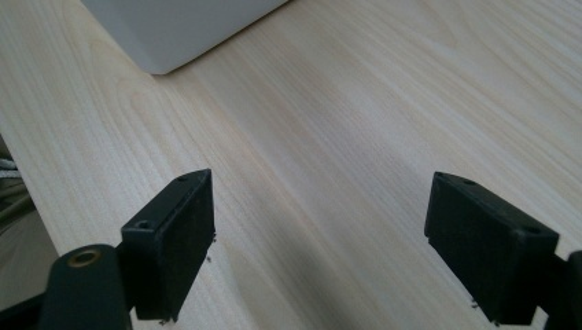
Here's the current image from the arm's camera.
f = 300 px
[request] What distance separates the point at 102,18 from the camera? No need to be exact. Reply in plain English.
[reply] I'd estimate 13 centimetres.
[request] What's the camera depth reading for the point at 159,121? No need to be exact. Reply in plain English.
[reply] Close to 17 centimetres.
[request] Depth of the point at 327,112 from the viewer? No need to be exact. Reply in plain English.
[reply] 17 centimetres, roughly.
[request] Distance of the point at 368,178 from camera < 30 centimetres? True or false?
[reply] true
